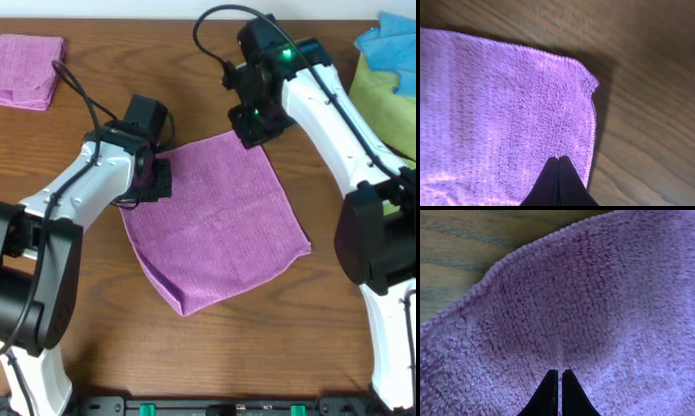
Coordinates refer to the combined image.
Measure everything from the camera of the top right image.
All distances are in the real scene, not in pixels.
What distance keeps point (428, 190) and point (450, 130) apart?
0.075 meters

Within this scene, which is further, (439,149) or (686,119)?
(439,149)

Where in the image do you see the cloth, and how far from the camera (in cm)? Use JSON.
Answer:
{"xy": [477, 98], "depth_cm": 16.1}

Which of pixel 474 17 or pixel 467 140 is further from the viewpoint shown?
pixel 467 140

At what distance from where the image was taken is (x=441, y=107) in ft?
0.544

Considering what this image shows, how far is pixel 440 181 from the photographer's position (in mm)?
185

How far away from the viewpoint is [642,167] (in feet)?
0.559

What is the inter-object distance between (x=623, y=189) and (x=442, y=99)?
187 millimetres

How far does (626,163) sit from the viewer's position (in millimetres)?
170

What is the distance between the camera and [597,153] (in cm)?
17.0

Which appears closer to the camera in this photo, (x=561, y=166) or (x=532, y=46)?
(x=561, y=166)

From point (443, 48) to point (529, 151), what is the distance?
0.377 ft

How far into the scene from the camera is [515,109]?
161 millimetres

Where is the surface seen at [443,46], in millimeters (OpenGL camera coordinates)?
(-95, 47, -152)

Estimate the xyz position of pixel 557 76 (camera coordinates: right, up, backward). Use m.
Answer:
(0.000, 0.022, -0.151)

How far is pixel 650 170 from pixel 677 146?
3.1 cm

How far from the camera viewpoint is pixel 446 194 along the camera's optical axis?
0.189 m

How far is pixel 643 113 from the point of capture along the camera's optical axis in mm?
156
